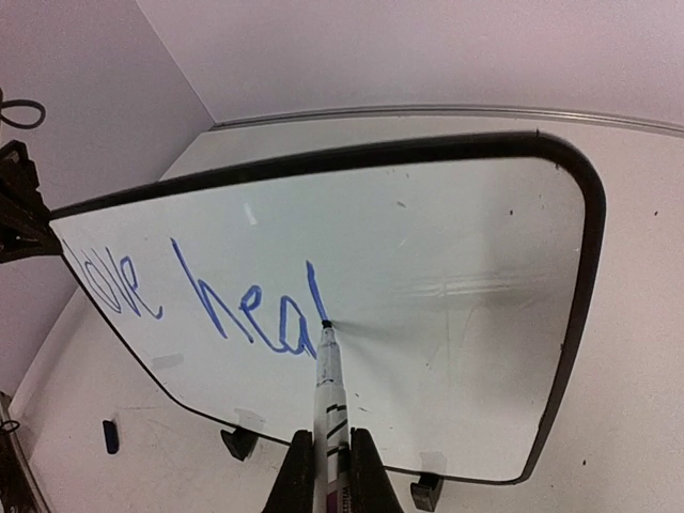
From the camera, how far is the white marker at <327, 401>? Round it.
That's 0.10m.
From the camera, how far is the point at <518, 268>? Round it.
That's 0.09m.
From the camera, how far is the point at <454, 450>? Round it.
That's 0.17m.
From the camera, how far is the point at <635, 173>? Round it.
That's 0.29m.
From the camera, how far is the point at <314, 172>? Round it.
That's 0.10m.
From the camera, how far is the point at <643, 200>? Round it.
That's 0.27m.
